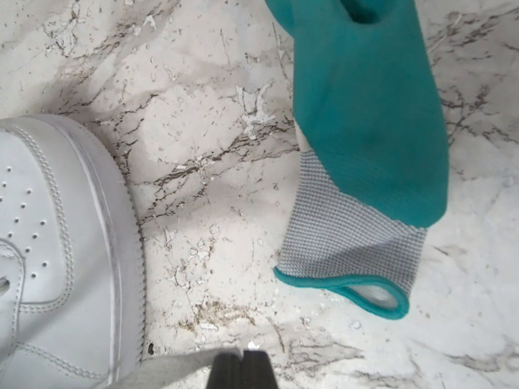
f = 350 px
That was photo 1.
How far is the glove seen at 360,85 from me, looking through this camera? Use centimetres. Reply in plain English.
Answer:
Roughly 15 cm.
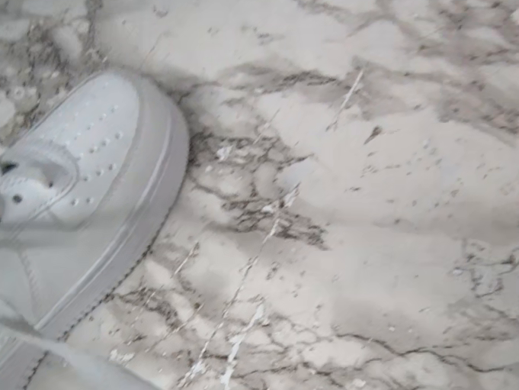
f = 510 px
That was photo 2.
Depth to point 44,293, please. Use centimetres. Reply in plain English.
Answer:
It's about 27 cm away.
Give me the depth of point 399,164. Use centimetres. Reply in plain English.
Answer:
Its depth is about 29 cm.
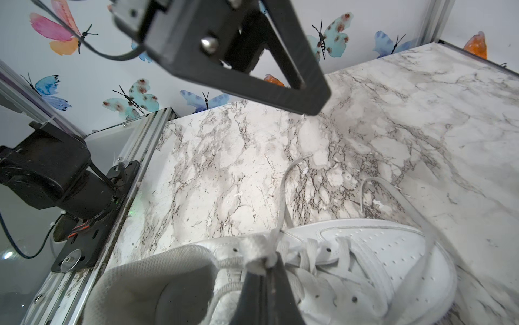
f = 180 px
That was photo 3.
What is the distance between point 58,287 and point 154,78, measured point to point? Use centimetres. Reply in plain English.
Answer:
Just about 44 cm.
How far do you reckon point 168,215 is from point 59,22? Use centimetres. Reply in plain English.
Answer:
My estimate is 46 cm.
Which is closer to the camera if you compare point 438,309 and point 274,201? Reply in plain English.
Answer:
Point 438,309 is closest.
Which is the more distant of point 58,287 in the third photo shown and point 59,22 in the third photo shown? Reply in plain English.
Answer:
I'd go with point 59,22 in the third photo shown.
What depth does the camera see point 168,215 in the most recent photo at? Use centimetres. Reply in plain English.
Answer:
About 30 cm from the camera.
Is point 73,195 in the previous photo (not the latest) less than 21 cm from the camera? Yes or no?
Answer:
no
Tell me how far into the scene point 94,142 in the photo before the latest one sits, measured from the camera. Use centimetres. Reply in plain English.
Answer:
Around 28 cm.
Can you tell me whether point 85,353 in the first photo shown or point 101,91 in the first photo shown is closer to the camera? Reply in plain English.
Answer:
That's point 85,353 in the first photo shown.
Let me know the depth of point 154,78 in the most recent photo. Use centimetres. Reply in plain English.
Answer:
It's about 49 cm away.
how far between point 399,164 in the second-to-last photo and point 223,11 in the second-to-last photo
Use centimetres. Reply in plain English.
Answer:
Estimated: 17 cm.
